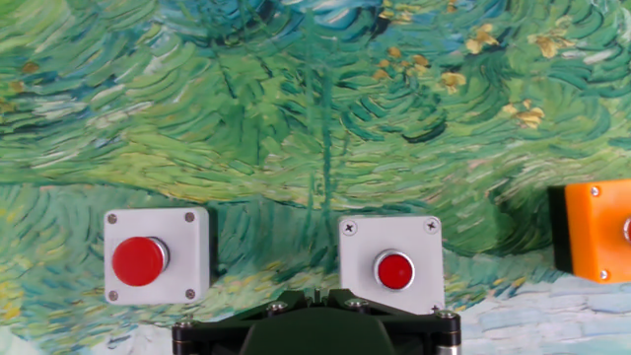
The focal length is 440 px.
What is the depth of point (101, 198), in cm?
40.8
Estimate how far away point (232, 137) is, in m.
0.409
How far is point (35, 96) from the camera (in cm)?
40.9
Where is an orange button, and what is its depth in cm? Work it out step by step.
Pixel: (595, 232)
Opposite edges: (589, 183), (597, 282)
Span in pixels = sqrt((597 - 589)^2 + (282 - 183)^2) = 99 px
Real span ≈ 7.6 cm
Distance from the camera = focal length * real span / span in pixels = 440 * 7.6 / 99 = 33.8 cm
